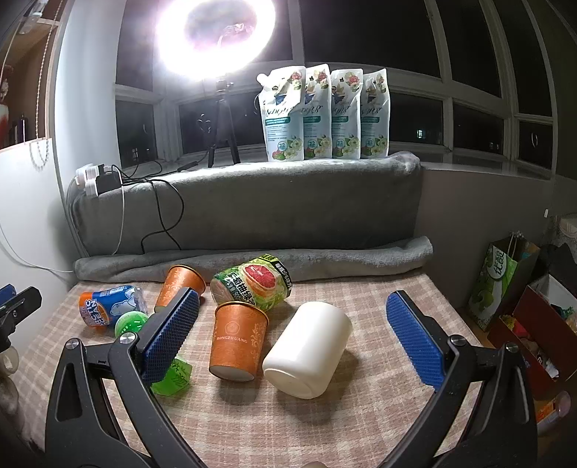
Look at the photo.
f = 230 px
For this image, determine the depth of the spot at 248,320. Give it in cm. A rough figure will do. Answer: About 25 cm from the camera.
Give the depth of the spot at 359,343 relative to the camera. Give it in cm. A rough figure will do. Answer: Its depth is about 27 cm.
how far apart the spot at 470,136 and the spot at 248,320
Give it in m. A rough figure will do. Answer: I'd say 1.63 m.
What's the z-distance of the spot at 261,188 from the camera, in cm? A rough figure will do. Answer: That's 39 cm.
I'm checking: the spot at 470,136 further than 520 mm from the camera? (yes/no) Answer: yes
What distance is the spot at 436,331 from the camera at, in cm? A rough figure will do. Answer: Roughly 7 cm from the viewpoint.
